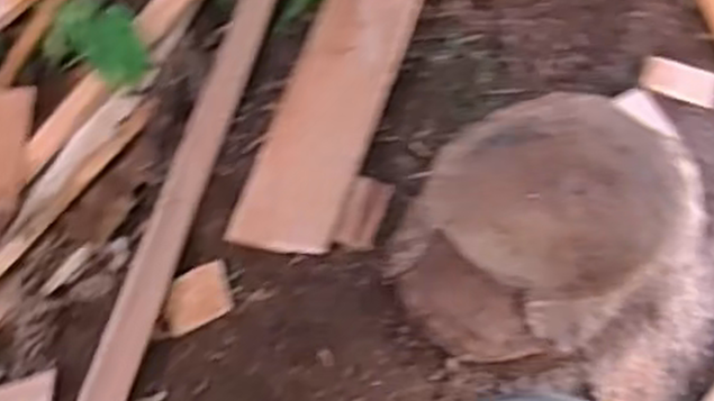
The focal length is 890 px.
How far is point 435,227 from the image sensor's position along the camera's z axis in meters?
0.674

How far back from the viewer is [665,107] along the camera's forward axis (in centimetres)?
88.4

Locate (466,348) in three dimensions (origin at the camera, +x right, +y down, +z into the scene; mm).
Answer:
(92, 125, 750)

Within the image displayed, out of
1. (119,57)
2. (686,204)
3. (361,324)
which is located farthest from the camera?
(119,57)

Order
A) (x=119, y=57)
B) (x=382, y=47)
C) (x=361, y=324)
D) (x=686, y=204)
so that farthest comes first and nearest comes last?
(x=119, y=57) → (x=382, y=47) → (x=361, y=324) → (x=686, y=204)

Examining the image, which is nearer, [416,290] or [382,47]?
[416,290]

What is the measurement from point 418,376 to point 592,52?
0.404m

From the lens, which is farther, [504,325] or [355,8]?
[355,8]

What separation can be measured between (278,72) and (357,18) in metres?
0.108

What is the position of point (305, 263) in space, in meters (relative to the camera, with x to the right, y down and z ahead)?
(-0.049, 0.060, 0.840)

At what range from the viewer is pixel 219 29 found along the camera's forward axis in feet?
3.555

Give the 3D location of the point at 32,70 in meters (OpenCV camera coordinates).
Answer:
(-0.418, -0.168, 1.129)

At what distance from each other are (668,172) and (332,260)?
12.28 inches

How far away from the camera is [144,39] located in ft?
3.484

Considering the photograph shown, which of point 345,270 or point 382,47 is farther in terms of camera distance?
point 382,47

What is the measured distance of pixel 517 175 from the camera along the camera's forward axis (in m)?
0.691

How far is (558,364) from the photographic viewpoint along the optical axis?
2.590 ft

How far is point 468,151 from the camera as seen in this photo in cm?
69.6

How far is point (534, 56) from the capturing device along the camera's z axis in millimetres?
947

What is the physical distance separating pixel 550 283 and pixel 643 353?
0.664 ft

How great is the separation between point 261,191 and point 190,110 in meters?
0.171

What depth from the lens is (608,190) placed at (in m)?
0.688

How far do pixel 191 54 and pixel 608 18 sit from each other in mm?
483
